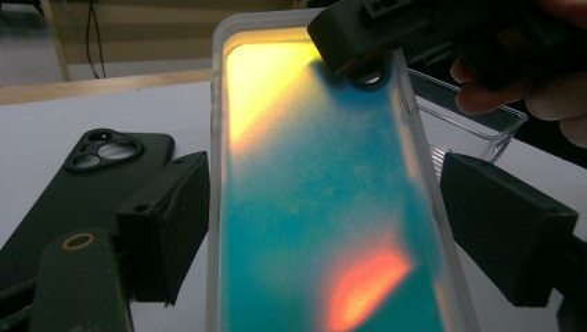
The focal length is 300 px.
Operator: Can you see whether pixel (164, 75) or the phone located at (319, 208) is farther from the camera?
Robot: pixel (164, 75)
Operator: Does pixel (308, 318) lie beyond 150 millimetres of the camera?
Robot: no
Operator: Give me the direct distance from the phone located at (319, 208) to pixel (584, 125). (in mm) Roughly is fine.
Robot: 136 millimetres
Operator: What depth would a depth sensor at the camera report for pixel (54, 266)? (in mm) Roughly is fine.
Robot: 56 millimetres
